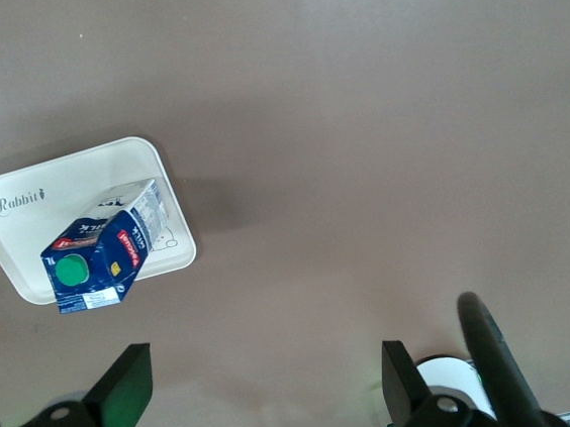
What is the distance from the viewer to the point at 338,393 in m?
0.76

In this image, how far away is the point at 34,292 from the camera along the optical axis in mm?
652

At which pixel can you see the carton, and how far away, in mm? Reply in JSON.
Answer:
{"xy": [98, 254], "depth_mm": 411}

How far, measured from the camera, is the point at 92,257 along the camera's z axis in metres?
0.41

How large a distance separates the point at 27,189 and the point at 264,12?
42.9cm

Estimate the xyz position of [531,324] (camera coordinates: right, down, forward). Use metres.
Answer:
(0.448, 0.203, 0.702)

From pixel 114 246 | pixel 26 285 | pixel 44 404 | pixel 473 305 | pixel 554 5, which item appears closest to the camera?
pixel 473 305

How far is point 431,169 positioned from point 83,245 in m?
0.48

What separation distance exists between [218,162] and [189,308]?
0.27 metres

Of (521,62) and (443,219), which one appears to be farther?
(443,219)

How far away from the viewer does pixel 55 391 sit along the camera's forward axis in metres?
0.74

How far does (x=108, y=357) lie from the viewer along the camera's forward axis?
0.71m

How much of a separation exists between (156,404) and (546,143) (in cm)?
81.8

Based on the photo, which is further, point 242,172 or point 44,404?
point 44,404

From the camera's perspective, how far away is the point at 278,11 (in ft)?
1.64

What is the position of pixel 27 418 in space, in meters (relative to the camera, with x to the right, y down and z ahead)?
(-0.498, 0.397, 0.769)

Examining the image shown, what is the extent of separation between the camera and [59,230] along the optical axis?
61.1 cm

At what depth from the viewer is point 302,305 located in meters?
0.68
